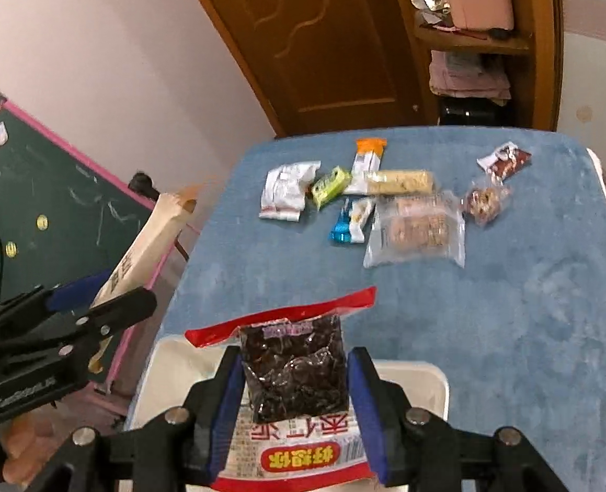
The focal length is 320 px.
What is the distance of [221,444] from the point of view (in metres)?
0.073

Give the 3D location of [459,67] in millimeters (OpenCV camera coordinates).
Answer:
(553, -643, 906)

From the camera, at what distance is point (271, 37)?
1310 mm

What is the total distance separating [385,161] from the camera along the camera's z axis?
50.1 cm

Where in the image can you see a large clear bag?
[418,231]

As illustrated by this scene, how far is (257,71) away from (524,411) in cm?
174.6

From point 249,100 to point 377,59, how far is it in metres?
0.715

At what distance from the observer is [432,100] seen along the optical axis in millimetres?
1320

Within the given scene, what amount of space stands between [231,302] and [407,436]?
15.89 inches

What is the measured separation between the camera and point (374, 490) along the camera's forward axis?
241 millimetres

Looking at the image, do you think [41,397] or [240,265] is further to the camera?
[240,265]

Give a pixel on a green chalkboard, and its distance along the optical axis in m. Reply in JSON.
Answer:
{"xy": [34, 205], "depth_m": 0.570}

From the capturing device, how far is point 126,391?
2.378ft

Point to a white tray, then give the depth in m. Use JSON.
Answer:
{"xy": [431, 382], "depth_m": 0.232}

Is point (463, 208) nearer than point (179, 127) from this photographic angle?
Yes

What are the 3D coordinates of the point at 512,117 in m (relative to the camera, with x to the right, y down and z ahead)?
(0.715, -0.457, 0.861)

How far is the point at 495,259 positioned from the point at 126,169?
1.134 meters

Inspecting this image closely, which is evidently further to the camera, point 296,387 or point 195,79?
point 195,79

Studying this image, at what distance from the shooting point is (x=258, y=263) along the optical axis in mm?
472

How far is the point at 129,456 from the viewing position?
0.058m
